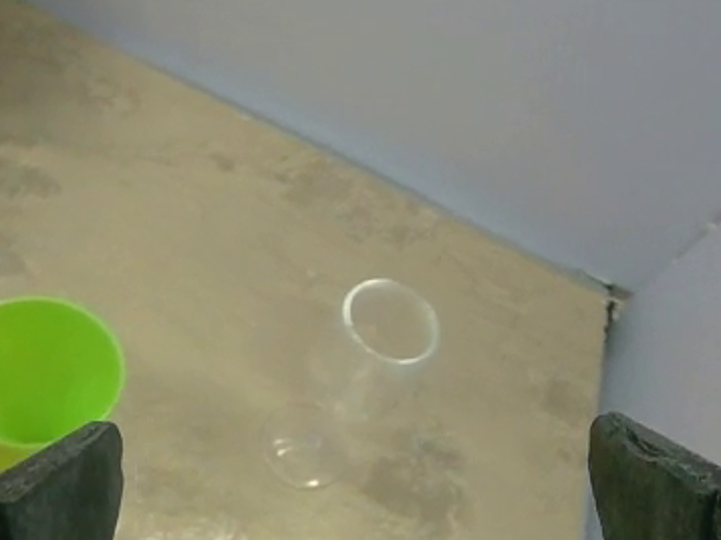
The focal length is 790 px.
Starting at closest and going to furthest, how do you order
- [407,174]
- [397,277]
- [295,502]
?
[295,502] → [397,277] → [407,174]

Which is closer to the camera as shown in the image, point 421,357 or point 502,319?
point 421,357

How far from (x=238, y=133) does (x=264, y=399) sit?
0.924ft

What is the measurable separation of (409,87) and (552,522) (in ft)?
1.342

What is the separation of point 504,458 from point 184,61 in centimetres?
48.2

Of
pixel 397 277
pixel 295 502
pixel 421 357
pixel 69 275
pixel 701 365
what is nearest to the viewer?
pixel 421 357

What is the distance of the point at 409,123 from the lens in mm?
778

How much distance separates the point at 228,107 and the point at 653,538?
714 mm

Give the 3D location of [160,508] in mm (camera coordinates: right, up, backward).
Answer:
(-136, -162, -526)

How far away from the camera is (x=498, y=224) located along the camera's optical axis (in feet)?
2.698

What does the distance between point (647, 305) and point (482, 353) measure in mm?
210

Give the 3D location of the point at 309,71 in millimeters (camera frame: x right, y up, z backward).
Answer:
(-49, 186, -766)

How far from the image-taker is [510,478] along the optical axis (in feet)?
2.102

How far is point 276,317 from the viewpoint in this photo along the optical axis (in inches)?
25.75

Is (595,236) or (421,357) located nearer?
(421,357)

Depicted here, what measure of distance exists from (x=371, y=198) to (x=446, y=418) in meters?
0.236

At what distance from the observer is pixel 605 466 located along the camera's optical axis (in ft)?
0.447

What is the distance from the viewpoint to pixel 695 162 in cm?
73.1

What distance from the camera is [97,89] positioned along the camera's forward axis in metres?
0.733

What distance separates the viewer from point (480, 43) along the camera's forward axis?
0.705 m

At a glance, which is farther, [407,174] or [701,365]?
[407,174]

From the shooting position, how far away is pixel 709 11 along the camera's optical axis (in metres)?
0.637

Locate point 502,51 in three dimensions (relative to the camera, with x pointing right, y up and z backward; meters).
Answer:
(0.123, 0.189, -0.704)
